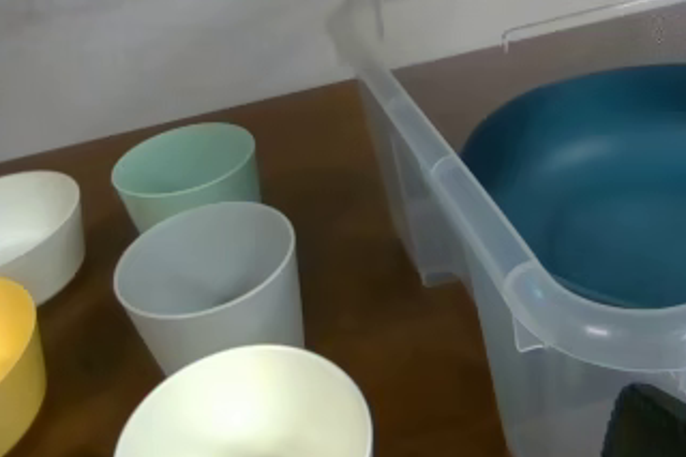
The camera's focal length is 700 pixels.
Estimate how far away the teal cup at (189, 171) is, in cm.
37.5
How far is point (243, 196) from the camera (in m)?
0.352
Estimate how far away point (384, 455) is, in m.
0.286
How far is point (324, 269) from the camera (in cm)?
40.1
